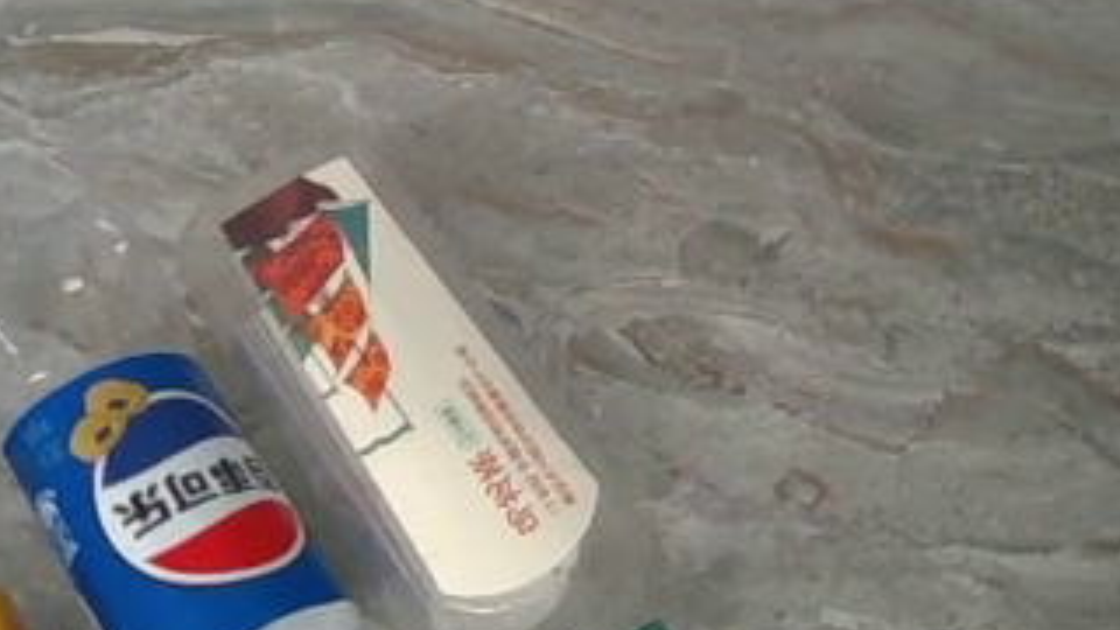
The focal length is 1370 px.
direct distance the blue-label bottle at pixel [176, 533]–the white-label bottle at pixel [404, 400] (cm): 5.8
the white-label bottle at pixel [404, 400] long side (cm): 12.3
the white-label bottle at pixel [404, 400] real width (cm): 4.2
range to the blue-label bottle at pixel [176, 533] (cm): 30.4
